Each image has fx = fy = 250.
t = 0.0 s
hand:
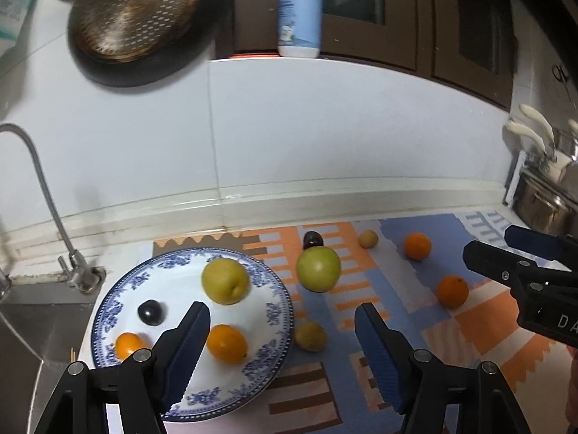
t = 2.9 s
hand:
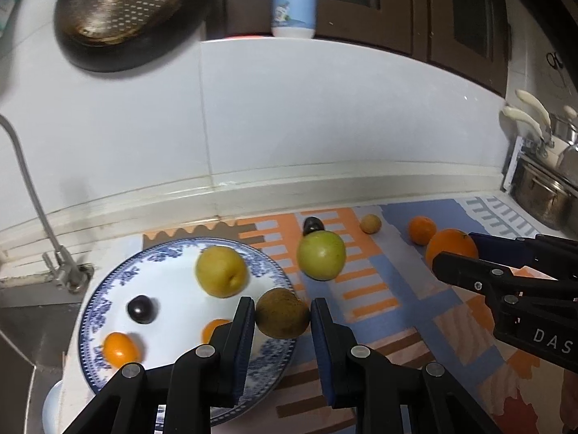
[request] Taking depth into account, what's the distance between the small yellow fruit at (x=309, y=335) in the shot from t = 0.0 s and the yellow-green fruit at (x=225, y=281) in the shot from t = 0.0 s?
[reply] Roughly 9.2cm.
